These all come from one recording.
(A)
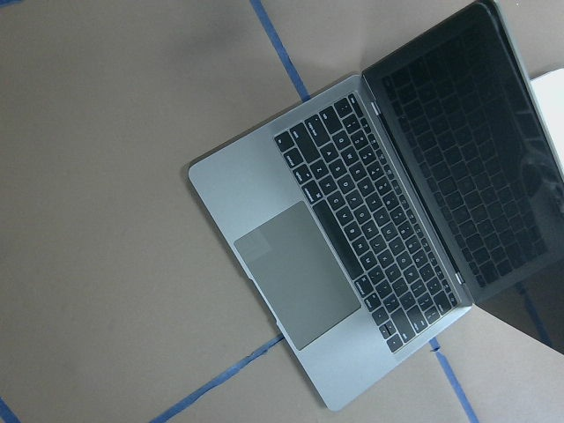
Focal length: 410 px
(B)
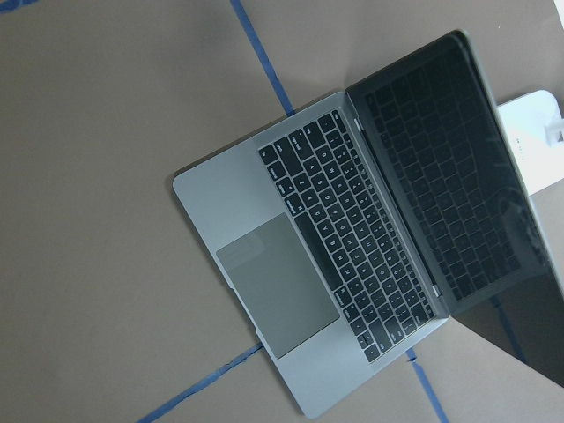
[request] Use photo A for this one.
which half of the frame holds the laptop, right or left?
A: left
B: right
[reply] B
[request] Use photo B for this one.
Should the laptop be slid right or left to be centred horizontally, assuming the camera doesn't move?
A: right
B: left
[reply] B
